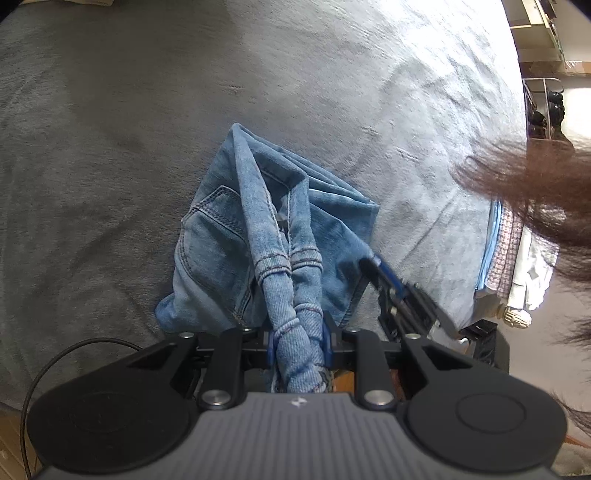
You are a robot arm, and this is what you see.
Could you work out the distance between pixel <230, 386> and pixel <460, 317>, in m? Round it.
0.70 metres

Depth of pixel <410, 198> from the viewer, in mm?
403 millimetres

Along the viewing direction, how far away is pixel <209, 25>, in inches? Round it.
8 inches

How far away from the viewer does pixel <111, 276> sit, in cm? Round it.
24 centimetres

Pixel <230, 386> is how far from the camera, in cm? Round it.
7 centimetres

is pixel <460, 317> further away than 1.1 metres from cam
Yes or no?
no

